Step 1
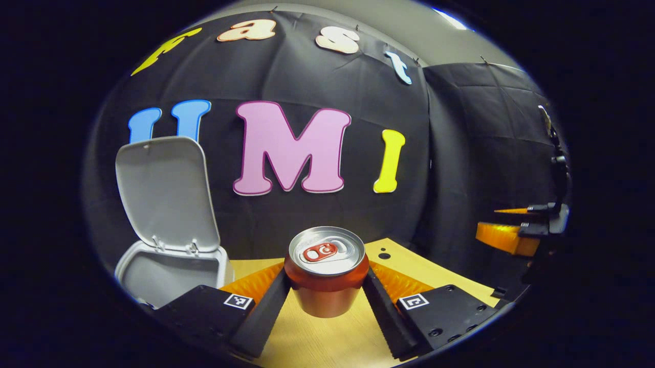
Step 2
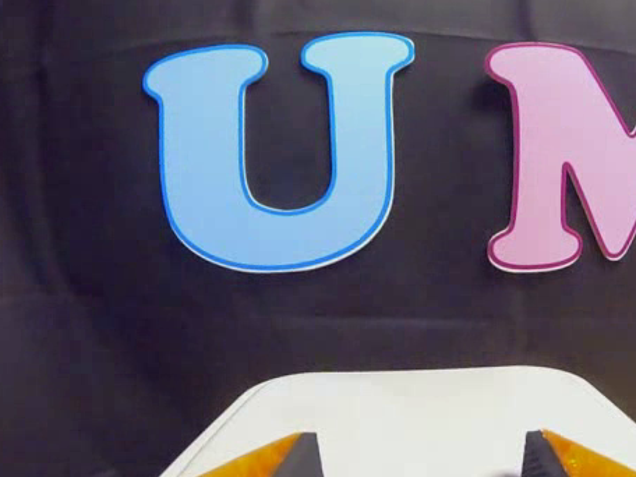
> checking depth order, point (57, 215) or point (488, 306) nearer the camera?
Point (488, 306).
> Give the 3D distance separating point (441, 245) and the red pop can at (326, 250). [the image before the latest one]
101.0 centimeters.
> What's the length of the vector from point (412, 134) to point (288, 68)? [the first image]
60.6 centimeters.
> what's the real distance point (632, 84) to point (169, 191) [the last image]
60.5 centimeters.
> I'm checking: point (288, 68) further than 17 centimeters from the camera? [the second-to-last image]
Yep.
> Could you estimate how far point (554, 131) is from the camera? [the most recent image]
45.2 centimeters.
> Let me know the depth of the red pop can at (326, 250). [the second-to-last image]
10.6 centimeters.
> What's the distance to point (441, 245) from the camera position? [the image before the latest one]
75.8 centimeters.
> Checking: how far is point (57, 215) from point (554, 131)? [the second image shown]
70.2 centimeters.
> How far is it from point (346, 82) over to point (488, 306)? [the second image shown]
35.0 centimeters.
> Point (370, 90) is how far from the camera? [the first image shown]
48.6 centimeters.
